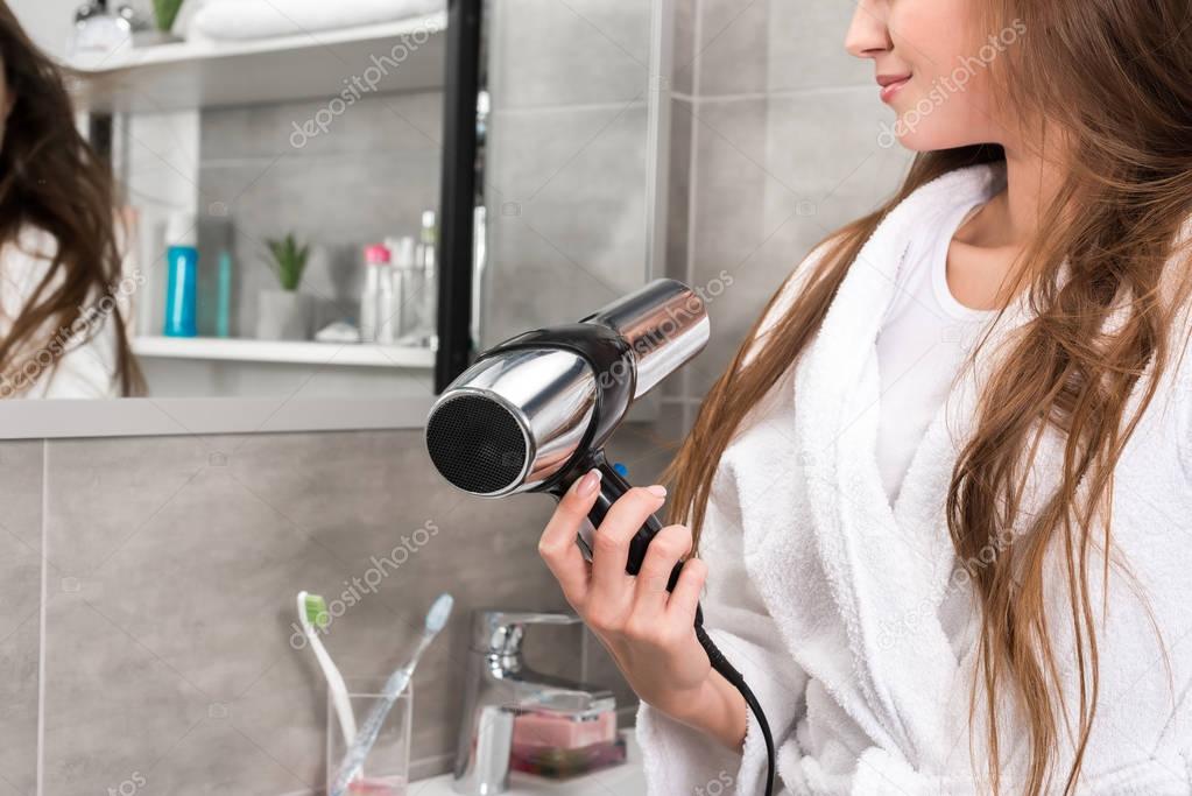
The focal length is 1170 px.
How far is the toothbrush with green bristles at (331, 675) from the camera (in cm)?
94.7
